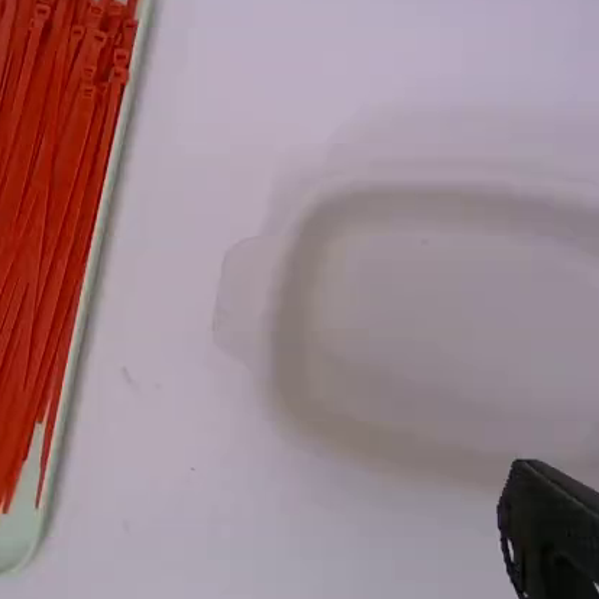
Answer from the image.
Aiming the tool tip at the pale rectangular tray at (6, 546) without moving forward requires one hundred thirty-four millimetres to the left and two hundred eight millimetres down.
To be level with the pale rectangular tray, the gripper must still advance one hundred sixty-one millimetres.
